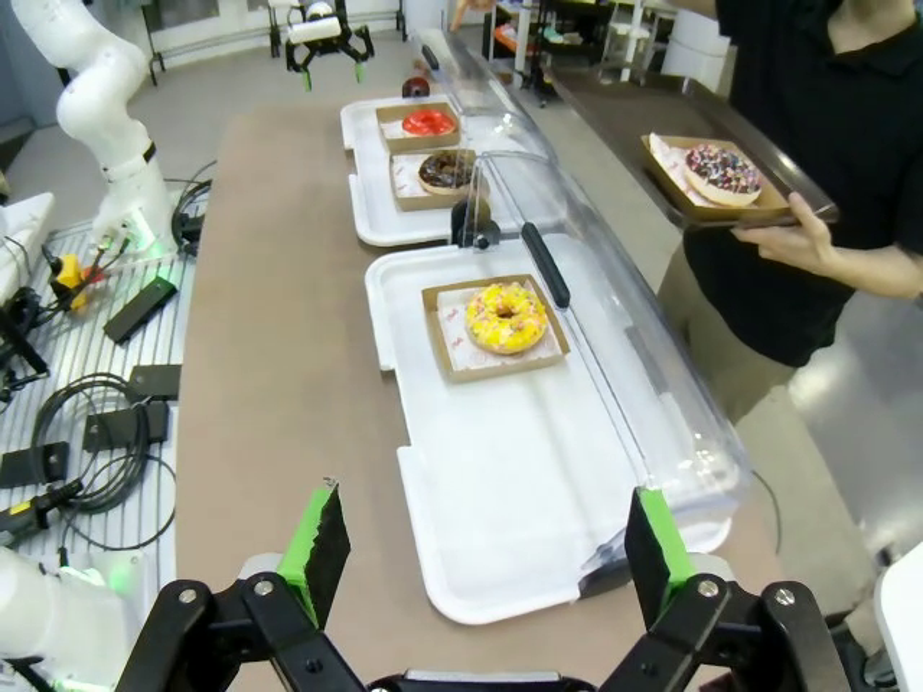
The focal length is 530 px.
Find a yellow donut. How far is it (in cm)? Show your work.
Position in the image: (505, 317)
Opposite edges: (466, 318), (547, 318)
Size in the image = 547 − 466 = 81 px
Physical size ≈ 9.3 cm
Depth = focal length × physical size / size in the image = 530 × 9.3 / 81 = 60.9 cm
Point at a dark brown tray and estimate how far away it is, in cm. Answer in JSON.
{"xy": [623, 111], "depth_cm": 59.6}
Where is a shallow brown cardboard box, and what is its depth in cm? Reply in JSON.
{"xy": [770, 205], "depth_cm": 49.4}
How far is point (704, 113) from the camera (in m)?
0.62
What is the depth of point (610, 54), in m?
2.95
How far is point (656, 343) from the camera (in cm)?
40.2
